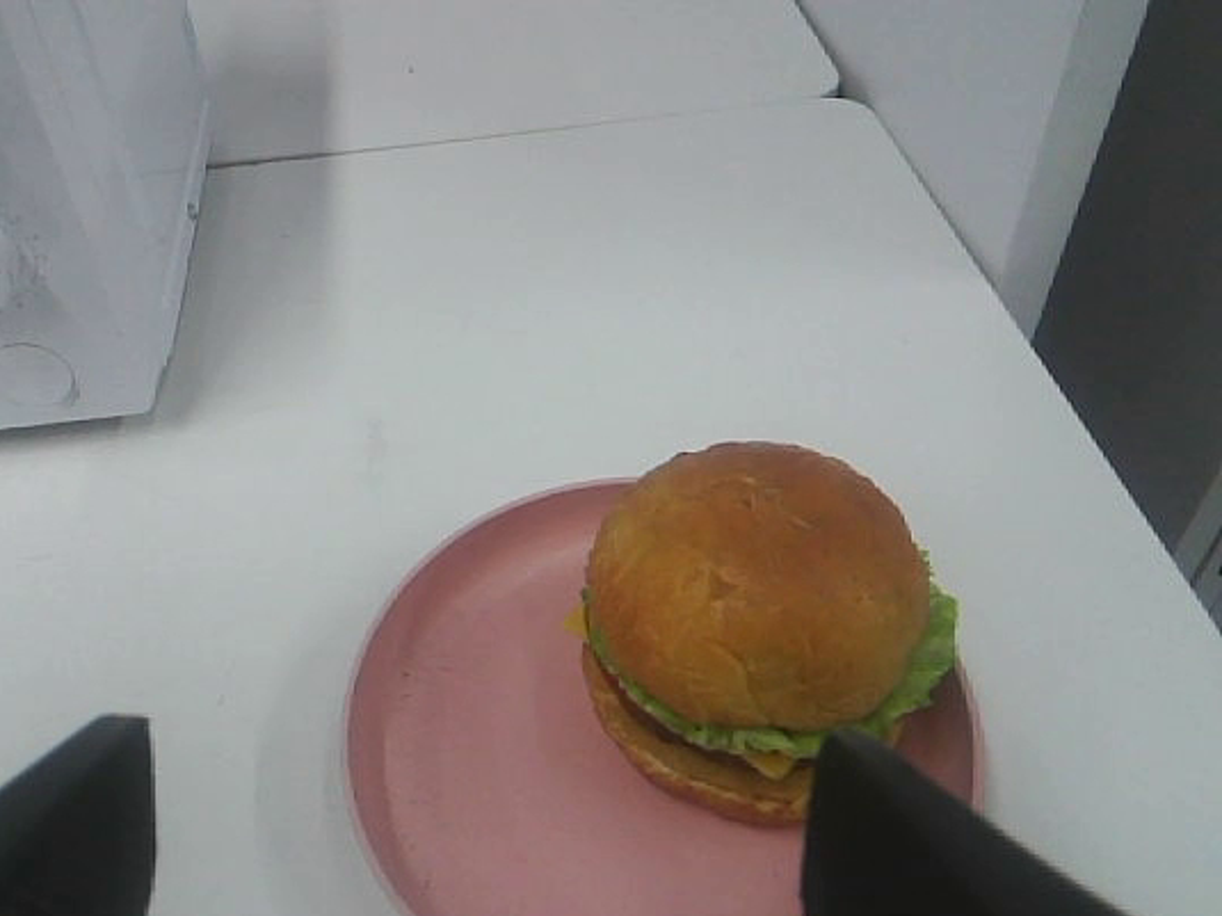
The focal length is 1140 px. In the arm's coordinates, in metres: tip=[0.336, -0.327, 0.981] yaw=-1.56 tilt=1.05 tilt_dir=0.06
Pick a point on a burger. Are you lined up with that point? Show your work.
Burger: at (759, 624)
Spot straight below the gripper: below the image
Gap right in the image ≈ 0.065 m
Gap up in the image ≈ 0.120 m
Image right, in the arm's axes = (cos(yaw), sin(yaw)) = (cos(-1.56), sin(-1.56)) = (0.011, -1.000)
Image up, in the arm's axes = (-sin(yaw), cos(yaw)) = (1.000, 0.011)
Move = gap right × image right + gap up × image up = 0.065 × (0.011, -1.000) + 0.120 × (1.000, 0.011) = (0.121, -0.064) m
New position = tip + move = (0.336, -0.327) + (0.121, -0.064) = (0.457, -0.391) m
Length of the move = √(0.121² + (-0.064)²) = 0.137 m
Lined up (within 0.02 m)? 0.137 ≥ 0.02, so no
